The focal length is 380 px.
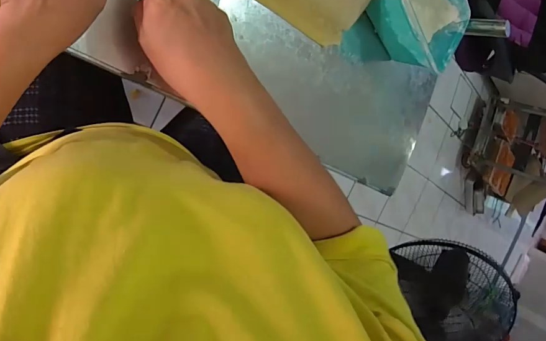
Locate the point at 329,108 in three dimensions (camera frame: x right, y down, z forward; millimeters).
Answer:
(74, -76, 485)

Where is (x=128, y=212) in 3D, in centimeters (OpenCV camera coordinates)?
(-7.6, 2.4, 19.4)

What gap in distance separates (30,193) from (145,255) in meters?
0.072

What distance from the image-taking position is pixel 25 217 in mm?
162

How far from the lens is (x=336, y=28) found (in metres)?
0.442

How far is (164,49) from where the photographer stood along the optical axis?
0.265m

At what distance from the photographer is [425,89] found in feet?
1.971

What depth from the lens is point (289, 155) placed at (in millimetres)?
313

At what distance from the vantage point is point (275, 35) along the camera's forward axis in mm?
409

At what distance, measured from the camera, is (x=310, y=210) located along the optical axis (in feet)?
1.046

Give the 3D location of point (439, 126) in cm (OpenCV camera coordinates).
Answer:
(87.6, -17.9, 184.4)

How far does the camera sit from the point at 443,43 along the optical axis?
497mm

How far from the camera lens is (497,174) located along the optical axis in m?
2.078
